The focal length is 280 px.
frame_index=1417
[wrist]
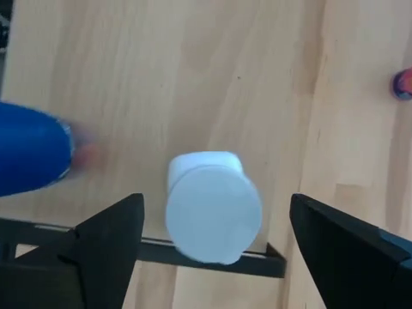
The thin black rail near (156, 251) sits 15.8 cm from the camera.
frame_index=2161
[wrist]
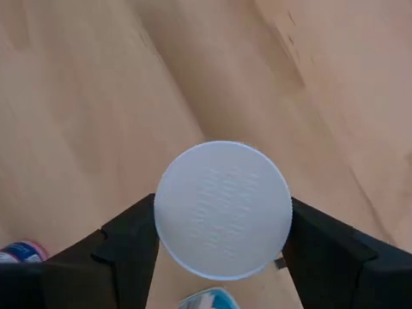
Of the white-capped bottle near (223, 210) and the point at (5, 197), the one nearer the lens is the white-capped bottle near (223, 210).
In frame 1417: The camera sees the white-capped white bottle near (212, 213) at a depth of 11.0 cm.
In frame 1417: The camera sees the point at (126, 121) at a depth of 18.6 cm.
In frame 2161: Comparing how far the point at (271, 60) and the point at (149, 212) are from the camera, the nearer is the point at (149, 212).
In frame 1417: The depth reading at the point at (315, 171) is 35.5 cm.
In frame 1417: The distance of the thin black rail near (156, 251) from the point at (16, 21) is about 17.7 cm.
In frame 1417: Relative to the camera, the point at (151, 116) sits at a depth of 18.8 cm.
